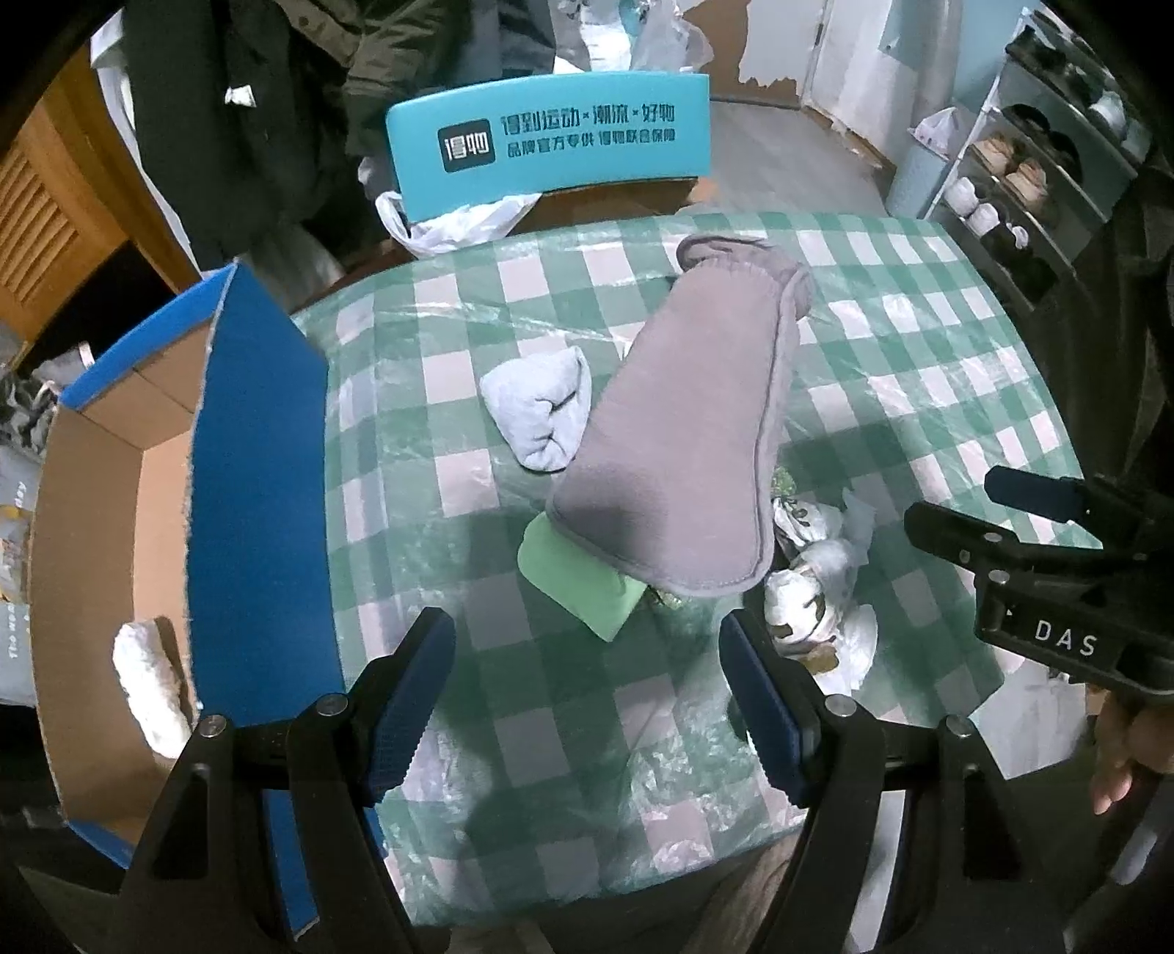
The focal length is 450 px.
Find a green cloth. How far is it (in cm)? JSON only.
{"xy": [580, 588], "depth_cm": 21.8}
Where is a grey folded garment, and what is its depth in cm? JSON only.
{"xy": [690, 434], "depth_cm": 20.5}
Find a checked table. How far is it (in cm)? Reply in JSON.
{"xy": [918, 382], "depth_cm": 27.4}
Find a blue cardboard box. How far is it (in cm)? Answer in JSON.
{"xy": [257, 470], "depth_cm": 16.7}
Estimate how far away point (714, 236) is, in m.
0.22
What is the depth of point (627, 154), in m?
0.38
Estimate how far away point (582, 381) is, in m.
0.22
